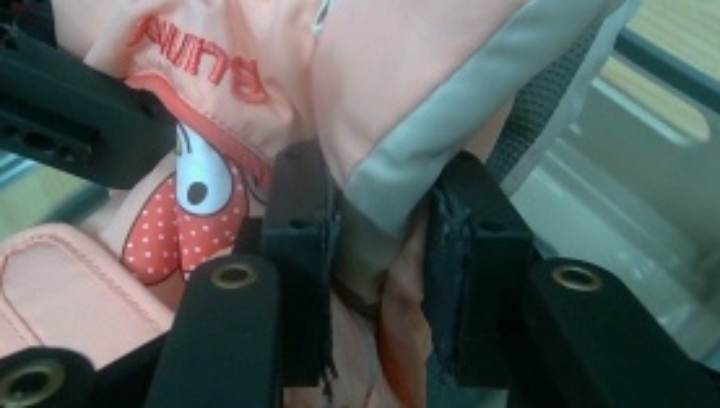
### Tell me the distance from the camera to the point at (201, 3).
Depth: 0.098m.

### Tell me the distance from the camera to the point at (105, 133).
Depth: 0.099m.

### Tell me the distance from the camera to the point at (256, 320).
Depth: 0.061m.

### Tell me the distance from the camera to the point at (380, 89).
Depth: 0.081m.

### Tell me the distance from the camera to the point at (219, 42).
Depth: 0.097m.

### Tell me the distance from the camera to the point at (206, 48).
Depth: 0.098m.

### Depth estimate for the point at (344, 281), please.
Looks like 0.100m.

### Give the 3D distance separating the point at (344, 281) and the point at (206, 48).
The distance is about 0.048m.

